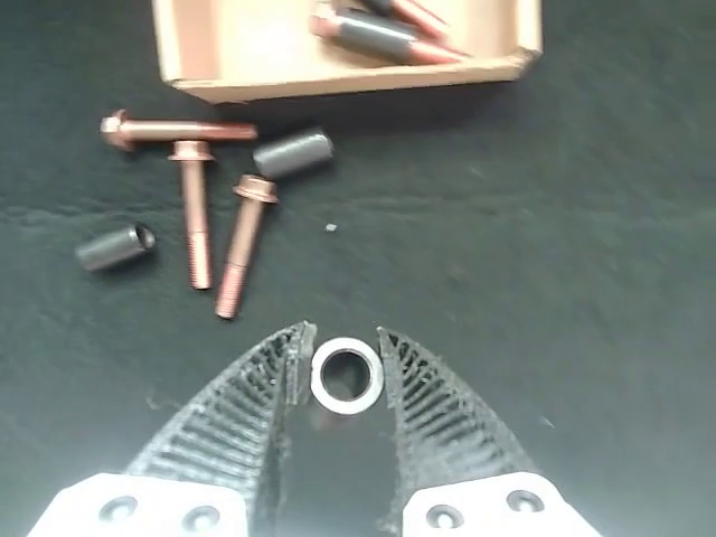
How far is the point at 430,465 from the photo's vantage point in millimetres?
87

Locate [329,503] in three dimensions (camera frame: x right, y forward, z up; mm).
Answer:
(-23, 284, -132)

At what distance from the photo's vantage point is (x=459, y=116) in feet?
0.824

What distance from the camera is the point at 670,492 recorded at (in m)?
0.258

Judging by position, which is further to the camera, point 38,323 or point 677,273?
point 38,323

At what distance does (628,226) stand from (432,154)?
10.1 cm

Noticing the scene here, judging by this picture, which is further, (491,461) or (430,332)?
(430,332)

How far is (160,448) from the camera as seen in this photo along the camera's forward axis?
87 millimetres

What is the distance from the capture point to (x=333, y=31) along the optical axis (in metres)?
0.240

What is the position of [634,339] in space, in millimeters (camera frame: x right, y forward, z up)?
(132, 252, -35)

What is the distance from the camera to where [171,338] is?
287 millimetres

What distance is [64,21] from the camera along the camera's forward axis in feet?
0.902

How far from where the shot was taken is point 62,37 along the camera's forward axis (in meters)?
0.276

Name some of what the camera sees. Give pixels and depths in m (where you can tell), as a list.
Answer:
- held sleeve (347, 377)
- assembled pcs (374, 34): 0.235 m

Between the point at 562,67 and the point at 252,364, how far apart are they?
21.1 cm

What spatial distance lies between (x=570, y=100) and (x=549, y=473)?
19.0cm

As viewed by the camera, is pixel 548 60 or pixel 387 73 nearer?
pixel 387 73

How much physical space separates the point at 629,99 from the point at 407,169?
0.109 metres
